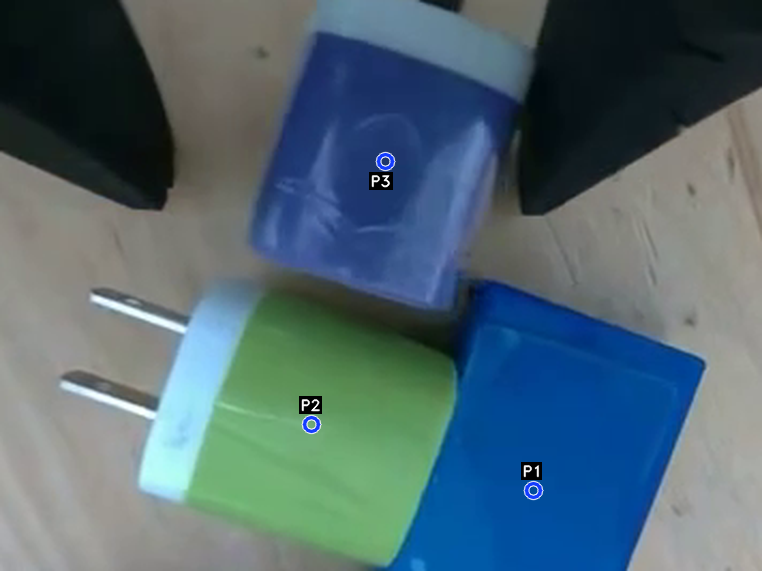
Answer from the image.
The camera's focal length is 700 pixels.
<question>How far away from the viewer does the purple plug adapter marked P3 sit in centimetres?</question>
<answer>Close to 8 centimeters.</answer>
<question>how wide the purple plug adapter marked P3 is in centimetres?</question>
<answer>Best guess: 3 centimeters.</answer>
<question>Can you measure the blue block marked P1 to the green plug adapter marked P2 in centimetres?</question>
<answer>They're about 3 centimeters apart.</answer>
